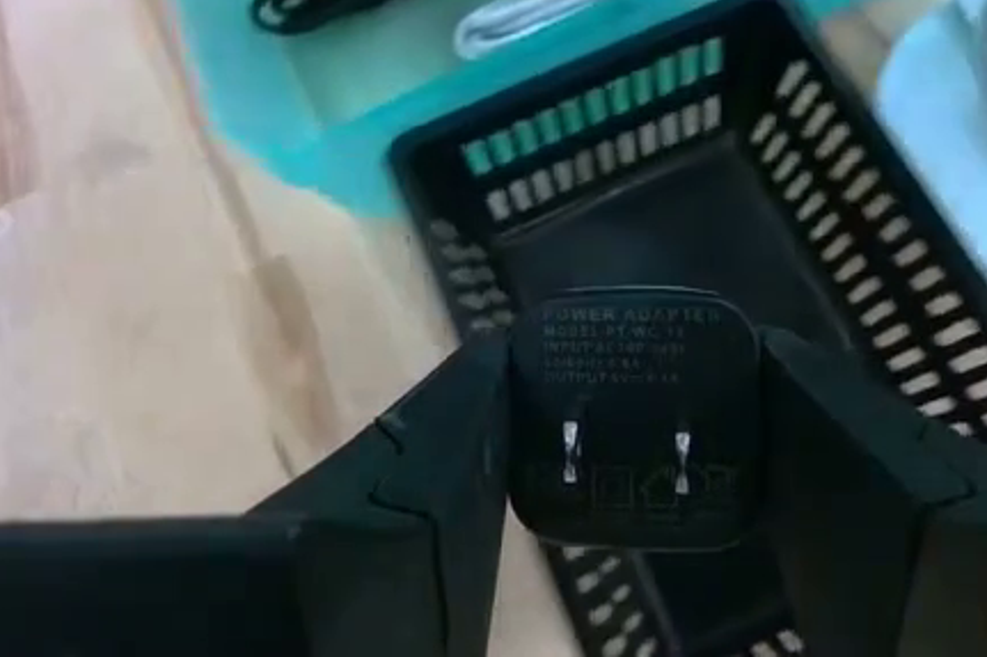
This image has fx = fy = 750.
Any idea how wide the black power adapter is (centimeters)? Number only. 3.0
